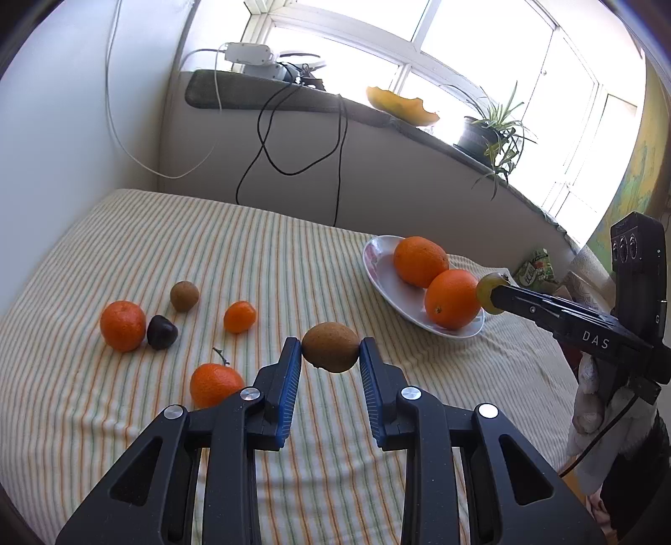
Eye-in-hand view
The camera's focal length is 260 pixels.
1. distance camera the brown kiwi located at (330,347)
11.1 cm
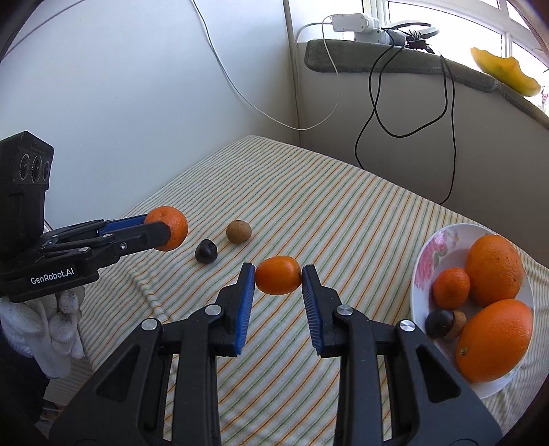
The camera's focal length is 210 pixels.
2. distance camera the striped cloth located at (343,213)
23.3 cm
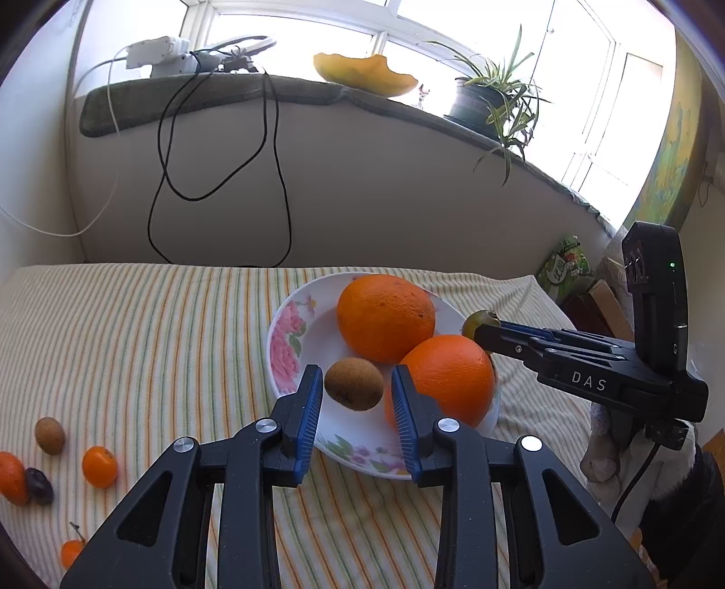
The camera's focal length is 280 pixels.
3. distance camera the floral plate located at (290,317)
19.5 cm
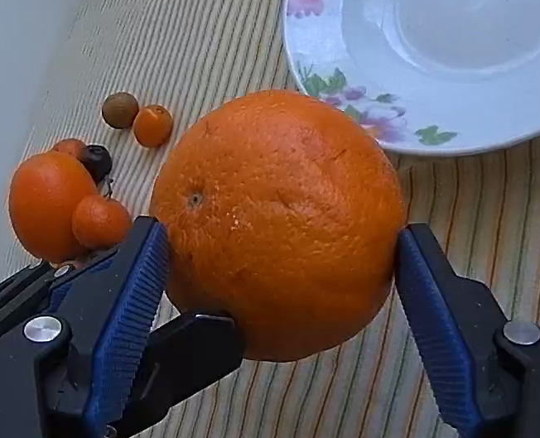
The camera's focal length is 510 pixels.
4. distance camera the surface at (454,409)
7.8 cm
